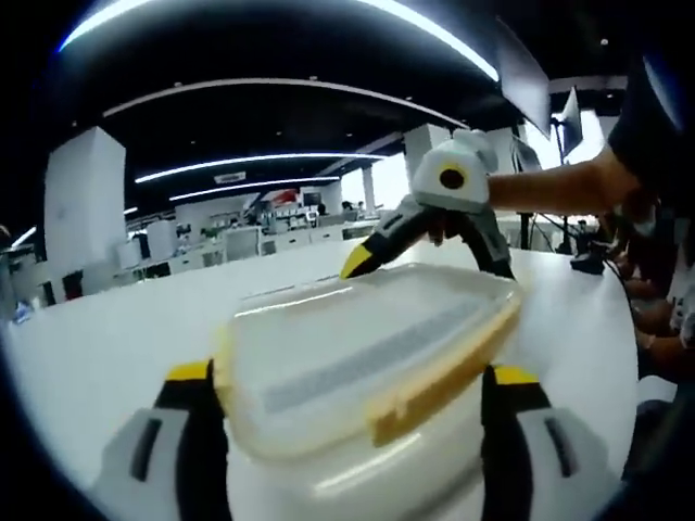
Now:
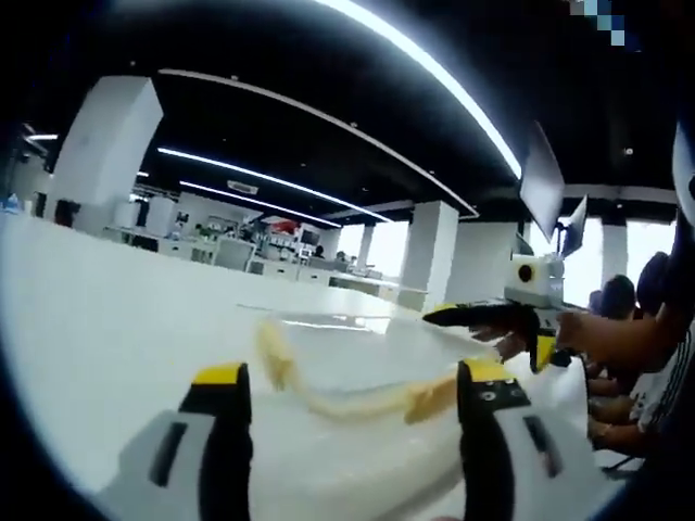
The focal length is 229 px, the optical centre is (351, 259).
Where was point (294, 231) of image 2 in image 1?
[296, 198]
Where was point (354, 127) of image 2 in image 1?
[314, 80]
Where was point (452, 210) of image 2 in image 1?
[442, 130]
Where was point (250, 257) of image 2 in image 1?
[258, 240]
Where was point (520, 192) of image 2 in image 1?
[504, 95]
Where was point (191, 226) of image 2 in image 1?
[196, 233]
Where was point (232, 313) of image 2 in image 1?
[237, 309]
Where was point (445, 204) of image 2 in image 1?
[433, 126]
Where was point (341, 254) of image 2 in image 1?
[347, 204]
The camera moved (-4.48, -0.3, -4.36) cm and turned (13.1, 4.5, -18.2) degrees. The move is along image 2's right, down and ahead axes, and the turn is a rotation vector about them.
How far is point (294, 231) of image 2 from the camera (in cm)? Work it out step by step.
Match in image 1: (296, 198)
Lens distortion: small
Without the rotation = (296, 198) rotated by (-13.1, -4.5, 18.2) degrees = (293, 234)
Shift in y = 234 − 231 = 3 px, too small to triangulate
Estimated depth ≈ 527.0 cm
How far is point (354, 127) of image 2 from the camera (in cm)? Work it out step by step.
Match in image 1: (314, 80)
Lens distortion: too large to triangulate
Estimated depth ≈ 259.2 cm
